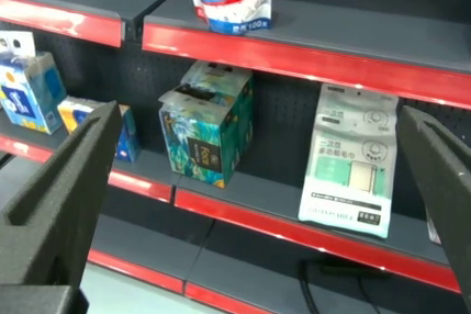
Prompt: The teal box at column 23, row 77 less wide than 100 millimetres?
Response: No

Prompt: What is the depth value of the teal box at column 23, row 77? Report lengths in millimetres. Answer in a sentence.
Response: The distance between the lens and the teal box at column 23, row 77 is 769 millimetres.

